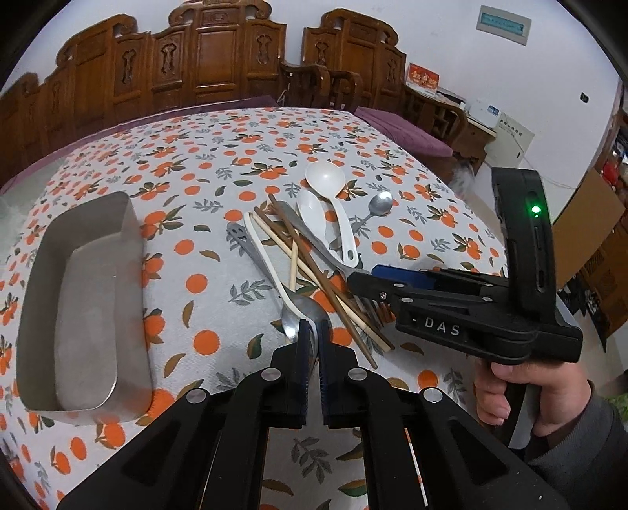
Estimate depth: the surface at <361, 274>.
About 190 millimeters.

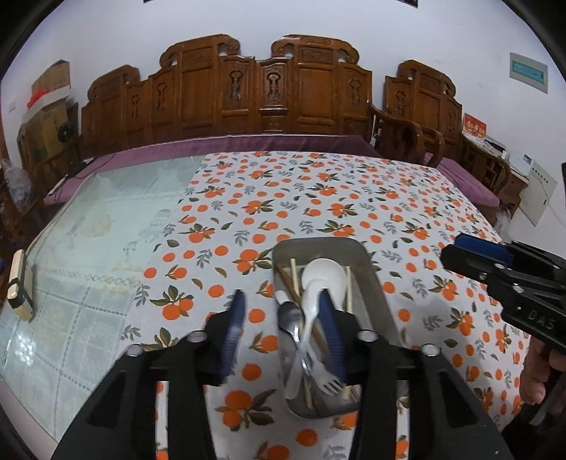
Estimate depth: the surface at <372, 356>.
About 65 millimeters.

